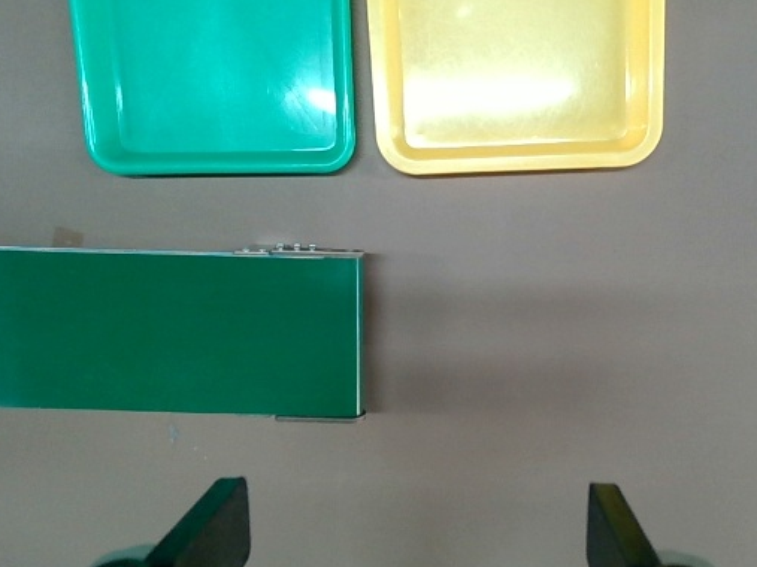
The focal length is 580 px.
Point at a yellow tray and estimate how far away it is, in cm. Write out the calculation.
Position in the image: (515, 33)
Opposite edges: (372, 49), (663, 49)
Size in pixels = 663 − 372 = 291 px
Real size ≈ 26.7 cm
Depth = focal length × real size ÷ size in pixels = 580 × 26.7 ÷ 291 = 53.2 cm
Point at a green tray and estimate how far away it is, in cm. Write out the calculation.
Position in the image: (214, 41)
Opposite edges: (76, 51), (350, 47)
Size in pixels = √((350 − 76)² + (51 − 47)²) = 274 px
Real size ≈ 25.1 cm
Depth = focal length × real size ÷ size in pixels = 580 × 25.1 ÷ 274 = 53.1 cm
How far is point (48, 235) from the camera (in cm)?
57.5
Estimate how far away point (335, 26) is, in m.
0.535
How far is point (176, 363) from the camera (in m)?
0.526
